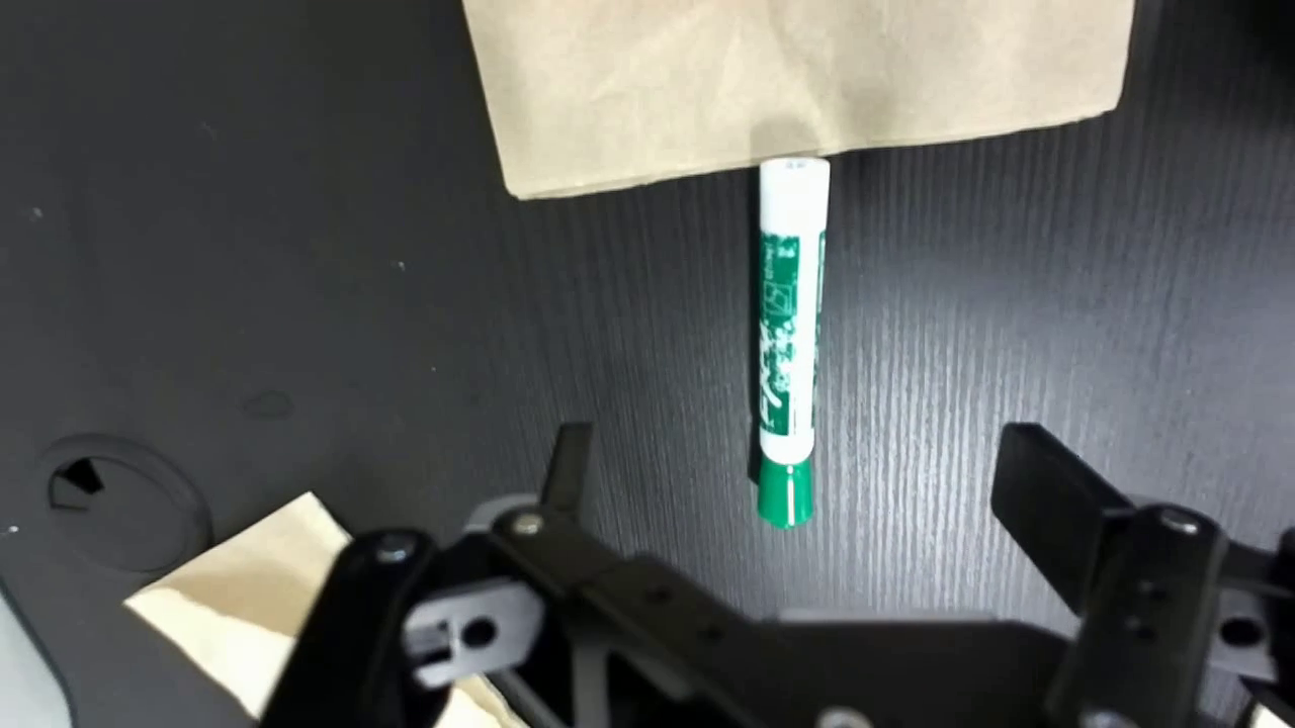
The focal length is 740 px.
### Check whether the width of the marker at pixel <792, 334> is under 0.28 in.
no

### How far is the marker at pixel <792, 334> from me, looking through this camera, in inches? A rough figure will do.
8 in

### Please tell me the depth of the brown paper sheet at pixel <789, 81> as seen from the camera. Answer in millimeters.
193 mm

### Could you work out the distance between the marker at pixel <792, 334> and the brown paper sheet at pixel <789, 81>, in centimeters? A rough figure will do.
7 cm

